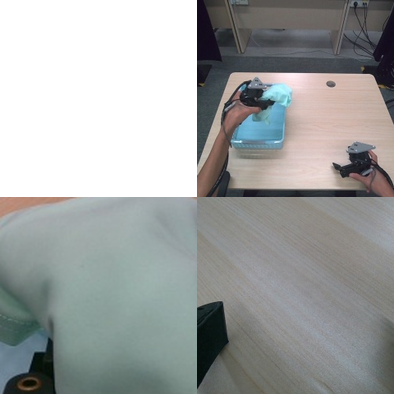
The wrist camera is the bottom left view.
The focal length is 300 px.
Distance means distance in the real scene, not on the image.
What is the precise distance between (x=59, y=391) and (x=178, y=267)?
42 mm

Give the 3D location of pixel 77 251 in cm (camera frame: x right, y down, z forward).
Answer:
(-0.6, -1.2, 8.0)

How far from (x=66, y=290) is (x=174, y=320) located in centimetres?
2.8

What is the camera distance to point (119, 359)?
65mm

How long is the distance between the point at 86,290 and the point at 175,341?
0.024 m

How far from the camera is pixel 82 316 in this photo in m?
0.071

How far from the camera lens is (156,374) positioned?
0.202ft

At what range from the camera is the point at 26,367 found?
27.5 cm

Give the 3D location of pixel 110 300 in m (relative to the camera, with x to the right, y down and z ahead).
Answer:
(0.003, 0.001, 0.070)

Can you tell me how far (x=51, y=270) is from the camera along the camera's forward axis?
82mm

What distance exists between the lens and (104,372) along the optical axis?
6.6 centimetres

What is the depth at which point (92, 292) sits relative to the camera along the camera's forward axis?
0.073 metres

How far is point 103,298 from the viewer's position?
0.232ft

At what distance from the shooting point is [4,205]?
16.96 inches

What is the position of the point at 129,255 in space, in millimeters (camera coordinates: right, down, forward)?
(7, -10, 74)

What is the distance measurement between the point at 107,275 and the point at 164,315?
0.017m

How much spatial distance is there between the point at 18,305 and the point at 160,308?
57mm

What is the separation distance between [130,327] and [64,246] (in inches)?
1.25
